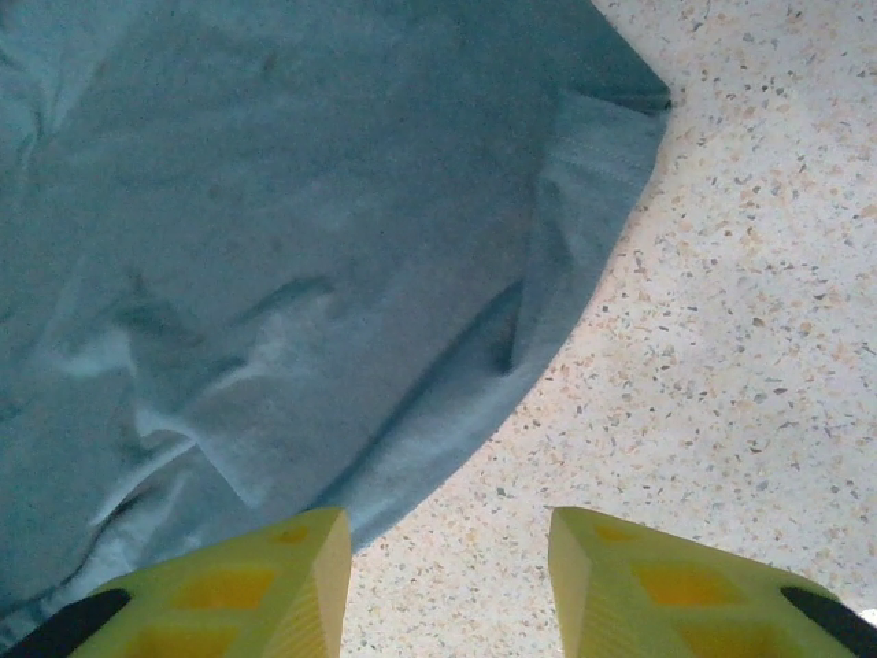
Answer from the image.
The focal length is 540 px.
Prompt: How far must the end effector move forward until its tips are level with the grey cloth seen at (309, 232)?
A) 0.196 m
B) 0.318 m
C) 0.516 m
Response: A)

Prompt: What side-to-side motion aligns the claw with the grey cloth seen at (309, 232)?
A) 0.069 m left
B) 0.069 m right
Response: A)

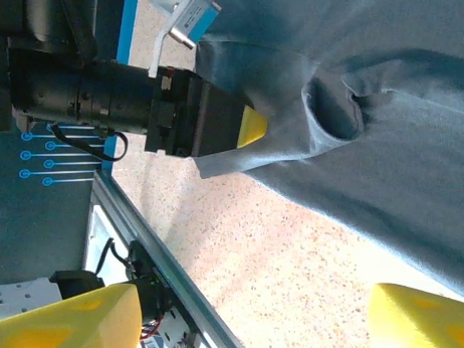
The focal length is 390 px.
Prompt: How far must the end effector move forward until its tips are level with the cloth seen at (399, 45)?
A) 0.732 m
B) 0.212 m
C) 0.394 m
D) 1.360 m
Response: B)

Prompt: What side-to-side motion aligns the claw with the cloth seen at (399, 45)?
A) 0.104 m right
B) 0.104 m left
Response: A)

